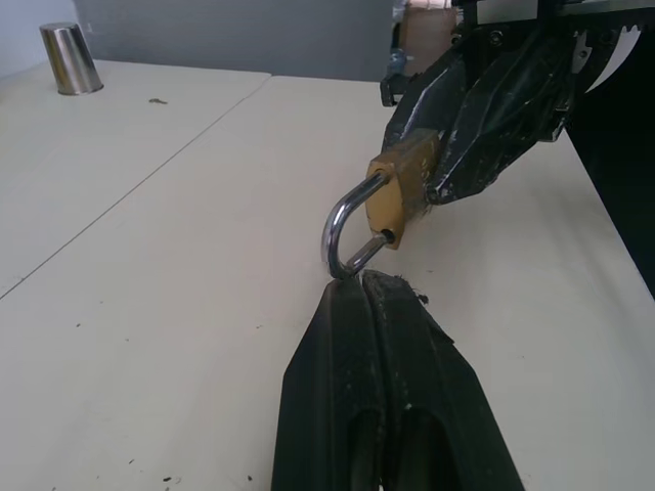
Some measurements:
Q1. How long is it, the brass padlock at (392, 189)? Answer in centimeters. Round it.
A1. Approx. 4 centimeters.

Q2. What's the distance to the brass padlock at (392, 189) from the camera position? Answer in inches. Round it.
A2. Approx. 4 inches.

